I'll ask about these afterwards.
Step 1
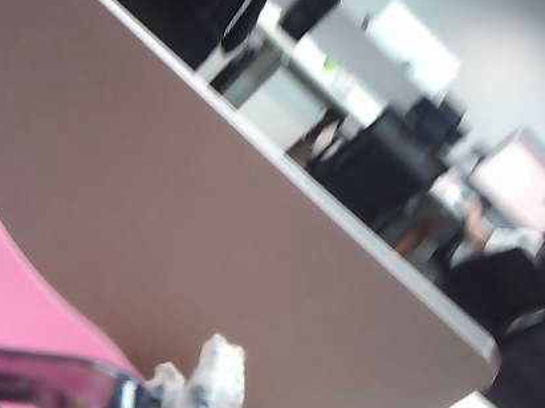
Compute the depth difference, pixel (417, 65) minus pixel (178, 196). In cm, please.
about 359.5 cm

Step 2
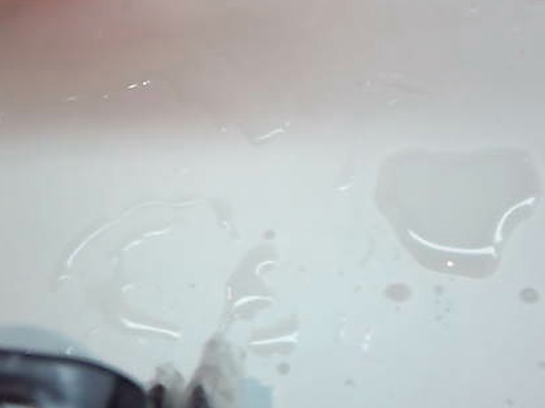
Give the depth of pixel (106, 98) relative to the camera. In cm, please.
about 21.2 cm

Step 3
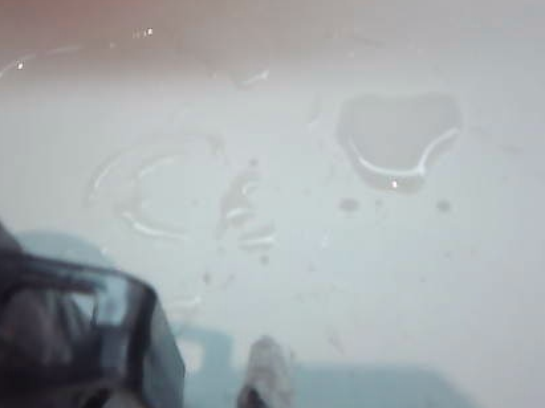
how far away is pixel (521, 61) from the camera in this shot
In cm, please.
about 22.1 cm

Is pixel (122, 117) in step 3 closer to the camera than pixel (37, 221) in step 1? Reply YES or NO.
YES

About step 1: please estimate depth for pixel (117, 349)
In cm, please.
about 63.6 cm

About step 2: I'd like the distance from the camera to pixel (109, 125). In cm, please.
about 20.2 cm

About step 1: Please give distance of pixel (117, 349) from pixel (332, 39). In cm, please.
about 369.2 cm

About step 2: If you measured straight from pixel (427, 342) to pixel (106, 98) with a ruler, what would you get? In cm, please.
about 13.6 cm

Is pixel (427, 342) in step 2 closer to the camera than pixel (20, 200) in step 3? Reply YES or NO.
YES

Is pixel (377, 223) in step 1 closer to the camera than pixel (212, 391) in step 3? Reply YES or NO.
NO

